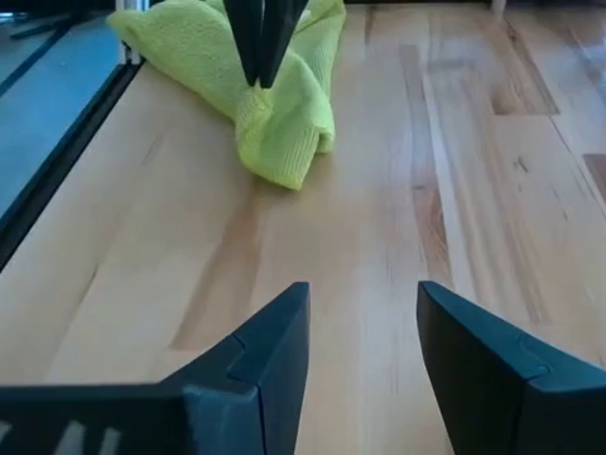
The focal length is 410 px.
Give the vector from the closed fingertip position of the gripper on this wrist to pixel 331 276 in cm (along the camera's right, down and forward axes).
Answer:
(-0.3, 0.4, 8.9)

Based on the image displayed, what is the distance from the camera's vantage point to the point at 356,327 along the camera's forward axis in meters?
0.178

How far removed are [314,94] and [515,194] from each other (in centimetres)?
13.1

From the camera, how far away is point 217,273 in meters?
0.204

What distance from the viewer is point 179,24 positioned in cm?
32.0

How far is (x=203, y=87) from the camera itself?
301 millimetres

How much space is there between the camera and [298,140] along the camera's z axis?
23.6 centimetres

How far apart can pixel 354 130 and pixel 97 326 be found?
0.606 feet

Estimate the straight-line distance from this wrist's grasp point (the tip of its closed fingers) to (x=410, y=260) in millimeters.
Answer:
97

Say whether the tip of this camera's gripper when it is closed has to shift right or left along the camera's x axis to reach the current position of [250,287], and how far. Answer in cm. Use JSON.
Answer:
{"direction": "left", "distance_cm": 4.2}

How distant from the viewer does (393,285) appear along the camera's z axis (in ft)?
0.625

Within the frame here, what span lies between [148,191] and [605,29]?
1.283 ft

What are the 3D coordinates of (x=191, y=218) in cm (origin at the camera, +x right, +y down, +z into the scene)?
(-6.1, -0.5, 22.9)

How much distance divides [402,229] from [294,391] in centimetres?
14.5

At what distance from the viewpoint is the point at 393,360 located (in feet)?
0.548

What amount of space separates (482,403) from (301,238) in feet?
0.493

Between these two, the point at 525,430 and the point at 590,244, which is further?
the point at 590,244

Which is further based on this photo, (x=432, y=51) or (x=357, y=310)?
(x=432, y=51)

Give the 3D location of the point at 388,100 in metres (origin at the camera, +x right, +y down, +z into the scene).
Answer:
(0.061, -0.090, 0.289)

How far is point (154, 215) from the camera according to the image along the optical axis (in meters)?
0.233

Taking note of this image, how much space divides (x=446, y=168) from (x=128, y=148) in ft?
0.667

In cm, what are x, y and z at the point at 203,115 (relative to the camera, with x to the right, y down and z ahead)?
(-7.0, -7.9, 29.4)

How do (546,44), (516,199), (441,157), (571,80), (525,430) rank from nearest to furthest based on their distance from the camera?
(525,430) < (516,199) < (441,157) < (571,80) < (546,44)

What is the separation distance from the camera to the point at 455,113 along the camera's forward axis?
10.75 inches

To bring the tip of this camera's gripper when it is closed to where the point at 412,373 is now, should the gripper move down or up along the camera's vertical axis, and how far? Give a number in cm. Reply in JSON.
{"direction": "down", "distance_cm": 4.0}

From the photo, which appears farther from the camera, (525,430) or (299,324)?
(299,324)

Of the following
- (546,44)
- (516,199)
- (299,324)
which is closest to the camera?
(299,324)
